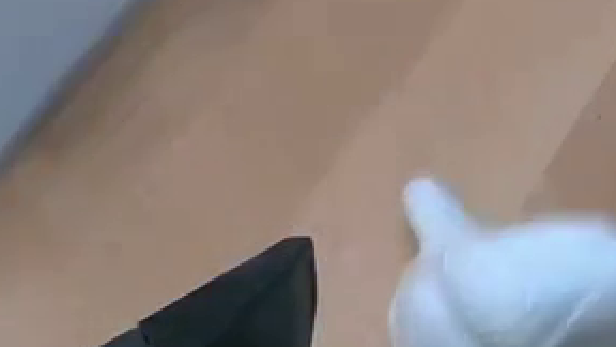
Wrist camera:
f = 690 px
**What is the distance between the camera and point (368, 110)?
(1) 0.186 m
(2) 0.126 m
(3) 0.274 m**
1

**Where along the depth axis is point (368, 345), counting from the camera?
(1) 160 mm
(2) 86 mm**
1

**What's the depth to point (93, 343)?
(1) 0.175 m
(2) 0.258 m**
1

